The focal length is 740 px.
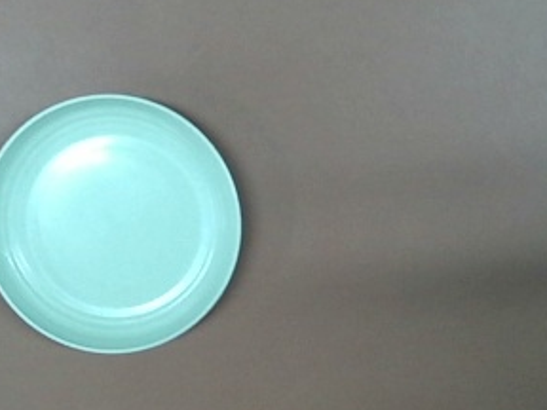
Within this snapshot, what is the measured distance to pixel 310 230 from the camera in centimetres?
58.9

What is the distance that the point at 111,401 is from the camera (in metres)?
0.591

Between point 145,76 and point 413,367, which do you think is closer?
point 145,76

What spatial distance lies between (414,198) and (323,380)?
0.164 metres

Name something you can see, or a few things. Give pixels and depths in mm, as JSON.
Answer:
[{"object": "mint plate", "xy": [111, 223], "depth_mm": 568}]

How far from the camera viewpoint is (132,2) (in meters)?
0.556

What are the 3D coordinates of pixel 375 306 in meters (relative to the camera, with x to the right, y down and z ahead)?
(0.080, 0.081, 0.601)

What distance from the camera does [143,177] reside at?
56.6 centimetres

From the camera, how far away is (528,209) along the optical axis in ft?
1.980

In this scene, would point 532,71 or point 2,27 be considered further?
point 532,71

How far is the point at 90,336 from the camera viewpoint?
0.565 m

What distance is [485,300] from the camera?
0.609 m

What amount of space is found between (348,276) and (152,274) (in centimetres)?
15.6

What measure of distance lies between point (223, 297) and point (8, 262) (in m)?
0.171

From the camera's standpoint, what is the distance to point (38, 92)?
557 millimetres

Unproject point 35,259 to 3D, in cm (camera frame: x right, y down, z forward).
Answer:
(-18.8, 4.3, 56.4)

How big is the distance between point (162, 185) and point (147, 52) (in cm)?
10.3
